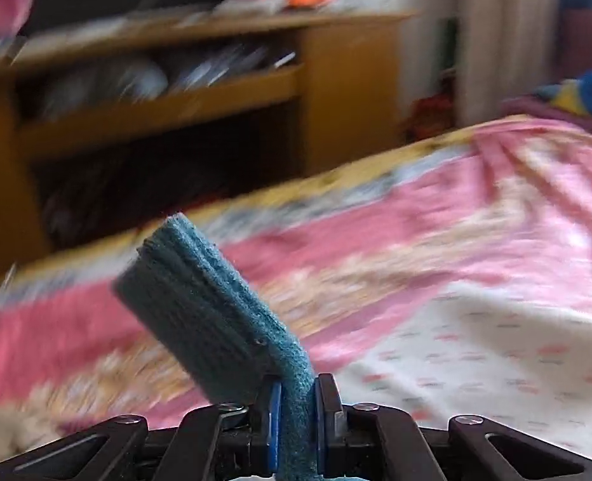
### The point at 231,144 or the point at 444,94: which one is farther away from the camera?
It would be the point at 444,94.

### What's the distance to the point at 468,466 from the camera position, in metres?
The point at 468,466 sits about 0.074 metres away.

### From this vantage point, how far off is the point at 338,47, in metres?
1.075 metres or so.

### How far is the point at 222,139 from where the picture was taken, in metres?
About 1.199 metres.

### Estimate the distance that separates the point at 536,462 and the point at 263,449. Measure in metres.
Just about 0.052 metres.

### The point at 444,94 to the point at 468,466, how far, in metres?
I'd say 2.168 metres.

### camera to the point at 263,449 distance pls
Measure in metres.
Estimated at 0.085 metres.

